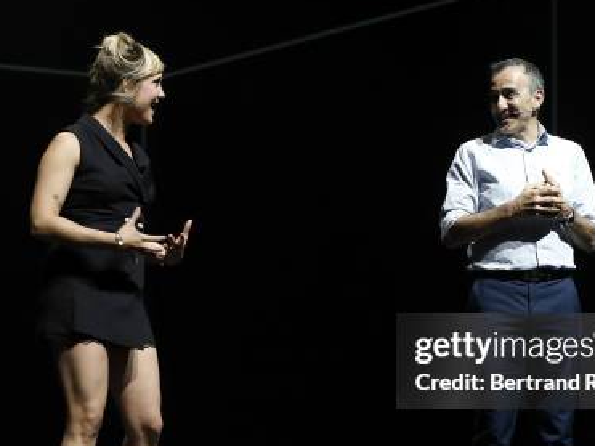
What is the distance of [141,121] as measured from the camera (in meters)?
7.68

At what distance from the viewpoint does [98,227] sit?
24.3 ft

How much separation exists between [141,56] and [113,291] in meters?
0.59

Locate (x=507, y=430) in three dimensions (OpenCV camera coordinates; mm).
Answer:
(536, 530, 7755)

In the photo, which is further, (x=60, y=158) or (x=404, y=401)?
(x=404, y=401)

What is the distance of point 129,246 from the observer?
727cm

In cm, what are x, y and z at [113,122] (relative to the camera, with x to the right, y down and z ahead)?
(-46, -25, 764)

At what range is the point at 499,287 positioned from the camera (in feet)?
26.0

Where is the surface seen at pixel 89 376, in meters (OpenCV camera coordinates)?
(-0.50, 0.37, 7.28)

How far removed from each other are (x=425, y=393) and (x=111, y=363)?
3896mm

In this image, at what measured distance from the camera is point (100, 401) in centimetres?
731

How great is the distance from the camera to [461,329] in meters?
10.0

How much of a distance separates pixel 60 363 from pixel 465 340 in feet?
6.96

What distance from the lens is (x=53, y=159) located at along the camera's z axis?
7301 millimetres

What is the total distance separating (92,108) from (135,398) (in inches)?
29.7

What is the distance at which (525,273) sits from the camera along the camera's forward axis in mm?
7939

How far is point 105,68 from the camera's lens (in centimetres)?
754

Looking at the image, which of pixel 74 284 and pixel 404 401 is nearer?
pixel 74 284

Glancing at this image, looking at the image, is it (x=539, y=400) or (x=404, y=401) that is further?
(x=404, y=401)

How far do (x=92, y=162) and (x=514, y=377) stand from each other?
1.23 metres

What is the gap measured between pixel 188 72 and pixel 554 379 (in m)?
4.17
